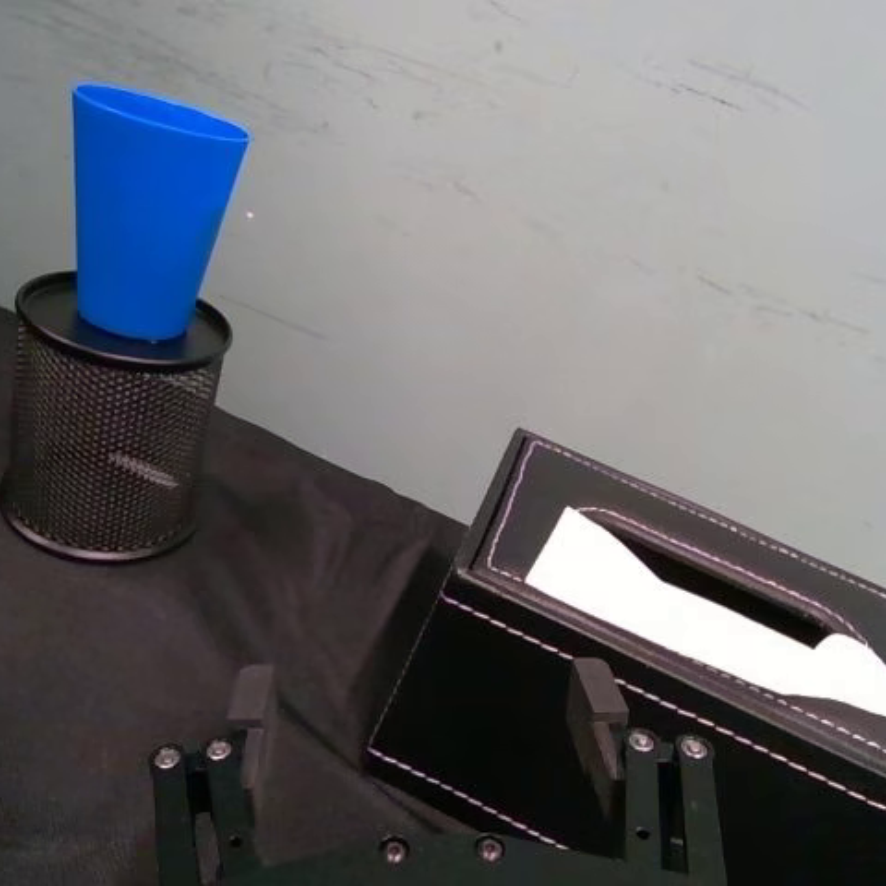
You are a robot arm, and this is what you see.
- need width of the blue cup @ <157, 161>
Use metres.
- about 0.051 metres
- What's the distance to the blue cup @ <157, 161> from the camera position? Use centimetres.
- about 24.4 centimetres
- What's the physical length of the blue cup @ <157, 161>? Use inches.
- about 3.7 inches
